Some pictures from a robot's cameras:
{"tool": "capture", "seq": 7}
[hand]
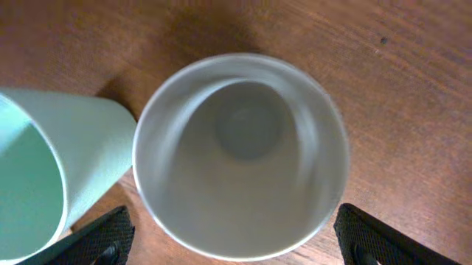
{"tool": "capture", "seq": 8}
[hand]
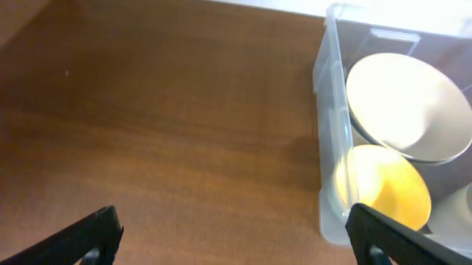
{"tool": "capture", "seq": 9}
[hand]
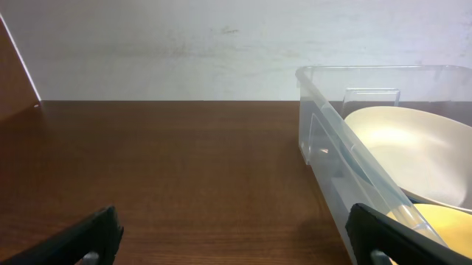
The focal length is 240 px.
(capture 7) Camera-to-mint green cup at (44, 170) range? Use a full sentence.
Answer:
Seen from the camera, the mint green cup at (44, 170) lies at a depth of 15.2 centimeters.
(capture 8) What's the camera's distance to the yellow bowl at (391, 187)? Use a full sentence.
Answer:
The estimated depth of the yellow bowl at (391, 187) from the camera is 33.4 centimeters.
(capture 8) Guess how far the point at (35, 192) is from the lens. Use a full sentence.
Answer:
The point at (35, 192) has a depth from the camera of 35.1 centimeters.
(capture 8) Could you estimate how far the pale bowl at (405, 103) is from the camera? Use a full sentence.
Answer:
From where the picture was taken, the pale bowl at (405, 103) is about 43.5 centimeters away.
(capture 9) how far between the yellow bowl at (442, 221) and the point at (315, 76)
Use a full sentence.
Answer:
From the yellow bowl at (442, 221) to the point at (315, 76) it is 25.7 centimeters.
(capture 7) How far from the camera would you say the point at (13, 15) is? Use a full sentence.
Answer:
Seen from the camera, the point at (13, 15) lies at a depth of 17.4 centimeters.
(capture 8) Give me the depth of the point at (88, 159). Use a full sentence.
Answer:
Relative to the camera, the point at (88, 159) sits at a depth of 38.2 centimeters.
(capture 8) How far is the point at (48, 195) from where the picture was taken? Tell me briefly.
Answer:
The point at (48, 195) is at a depth of 35.0 centimeters.
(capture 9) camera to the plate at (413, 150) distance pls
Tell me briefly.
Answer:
The depth of the plate at (413, 150) is 36.2 centimeters.
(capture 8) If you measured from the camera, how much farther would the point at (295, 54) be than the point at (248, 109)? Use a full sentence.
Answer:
The additional distance from the camera to the point at (295, 54), beyond the point at (248, 109), is 8.4 centimeters.
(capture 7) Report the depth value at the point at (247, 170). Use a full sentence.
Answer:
The point at (247, 170) has a depth from the camera of 15.9 centimeters.
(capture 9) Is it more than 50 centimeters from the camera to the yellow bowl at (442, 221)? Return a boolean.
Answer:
False
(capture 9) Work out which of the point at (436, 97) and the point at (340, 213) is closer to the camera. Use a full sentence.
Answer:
Of the point at (436, 97) and the point at (340, 213), the lower depth value goes to the point at (340, 213).
